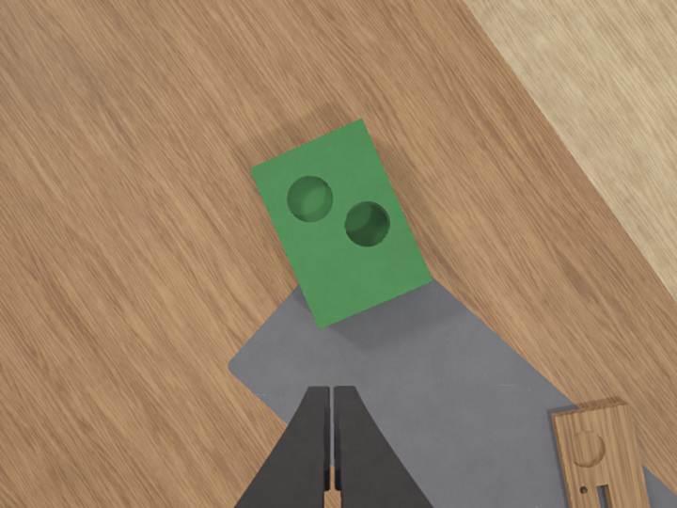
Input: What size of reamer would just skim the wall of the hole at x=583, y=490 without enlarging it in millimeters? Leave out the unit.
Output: 7
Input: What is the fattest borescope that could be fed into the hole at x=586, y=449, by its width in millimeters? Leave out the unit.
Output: 36
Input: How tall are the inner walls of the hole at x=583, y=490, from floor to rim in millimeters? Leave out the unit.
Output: 5
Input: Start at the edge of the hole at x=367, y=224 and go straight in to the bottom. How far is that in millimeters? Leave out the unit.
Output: 24
